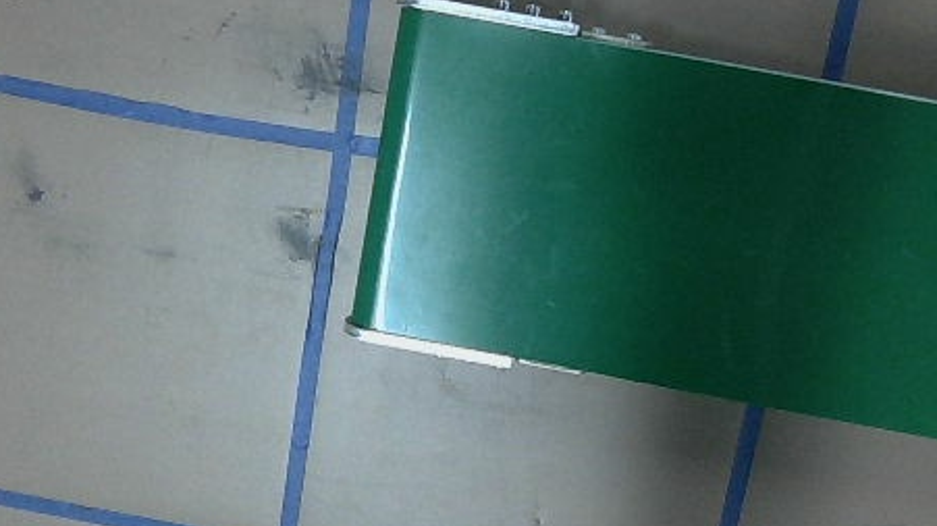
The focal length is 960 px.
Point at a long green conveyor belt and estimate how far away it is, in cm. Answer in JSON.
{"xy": [759, 238], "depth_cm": 42.5}
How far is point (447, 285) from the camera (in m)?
0.44
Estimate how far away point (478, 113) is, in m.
0.43
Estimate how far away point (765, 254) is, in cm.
42.6
